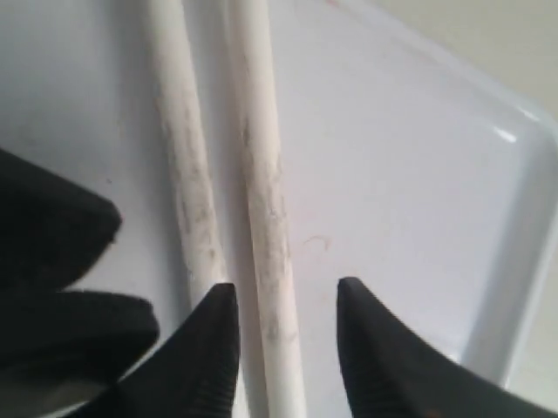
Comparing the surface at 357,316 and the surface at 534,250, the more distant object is the surface at 534,250.
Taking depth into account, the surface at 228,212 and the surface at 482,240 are 117 mm apart.
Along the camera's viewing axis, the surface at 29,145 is 146 mm out.
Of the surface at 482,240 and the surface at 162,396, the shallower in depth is the surface at 162,396.
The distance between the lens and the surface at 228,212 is 164 mm.
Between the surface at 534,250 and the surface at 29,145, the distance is 213 mm.
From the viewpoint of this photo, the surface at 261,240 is 164 mm away.
